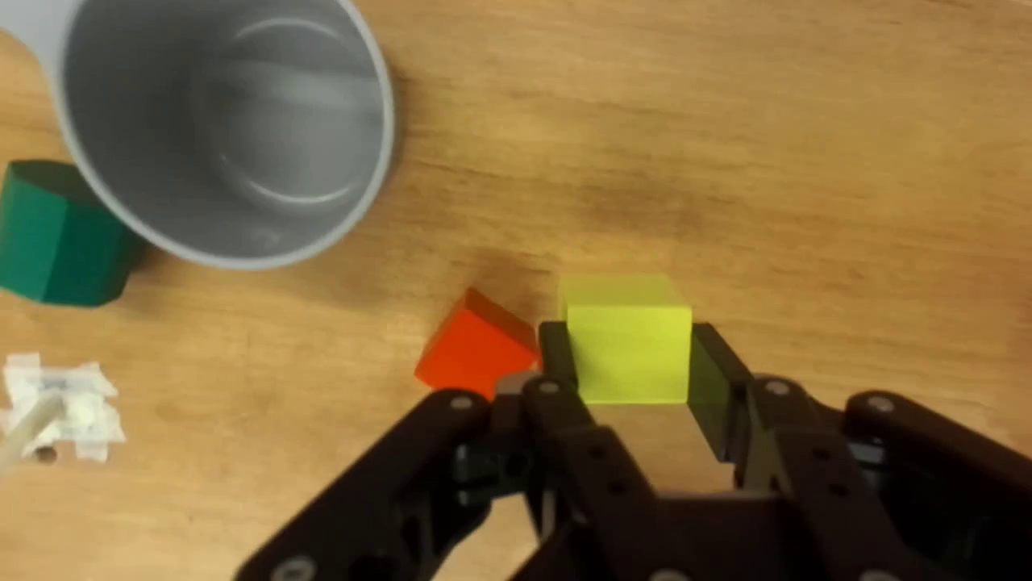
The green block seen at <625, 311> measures 0.032 metres across.
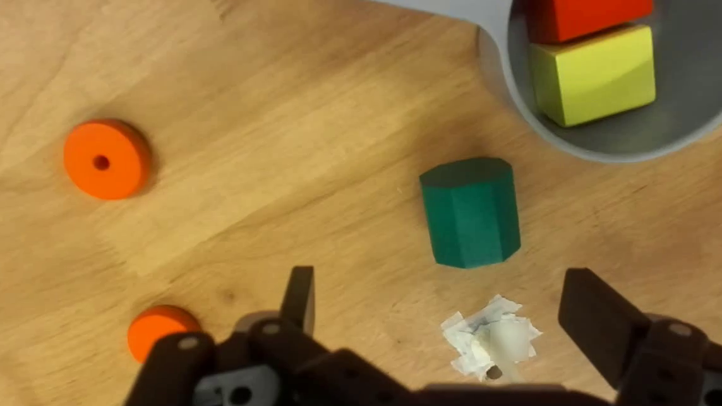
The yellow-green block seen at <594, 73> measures 0.029 metres across.
